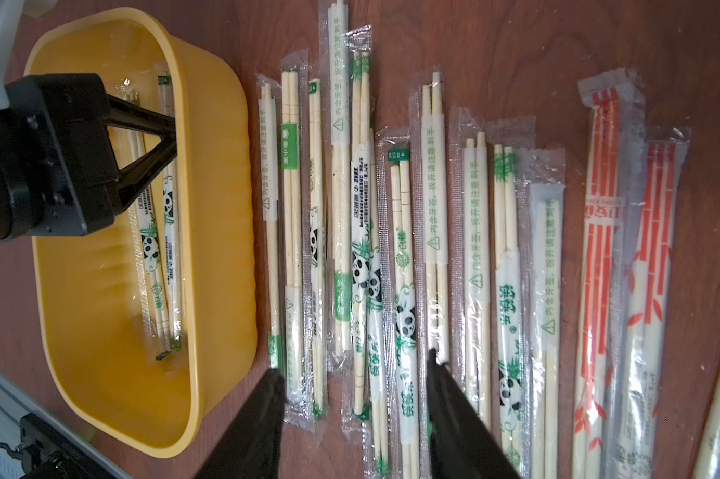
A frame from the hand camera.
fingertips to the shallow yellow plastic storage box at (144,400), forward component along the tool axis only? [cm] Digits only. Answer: 9.7
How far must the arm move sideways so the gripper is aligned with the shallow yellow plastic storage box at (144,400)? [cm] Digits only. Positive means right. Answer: -15.6
